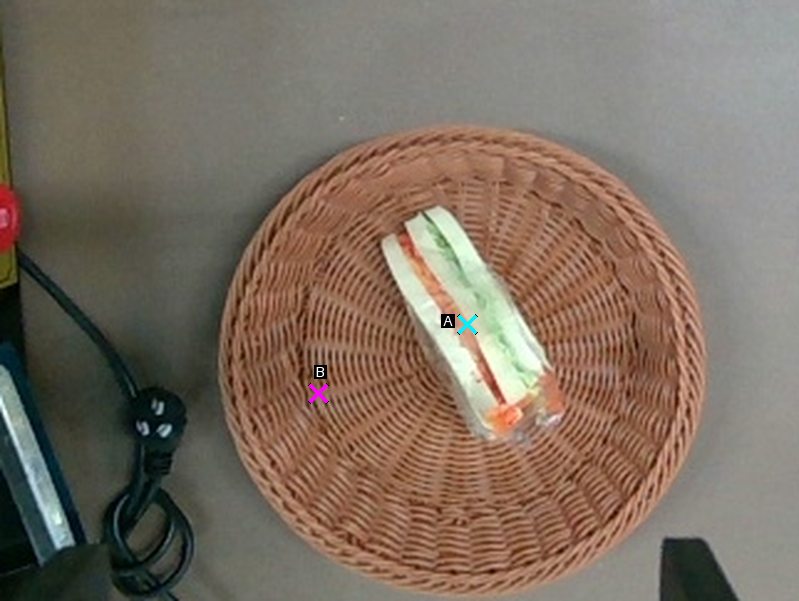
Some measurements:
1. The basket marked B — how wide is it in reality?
~29.4 cm
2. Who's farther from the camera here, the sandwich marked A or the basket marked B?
the basket
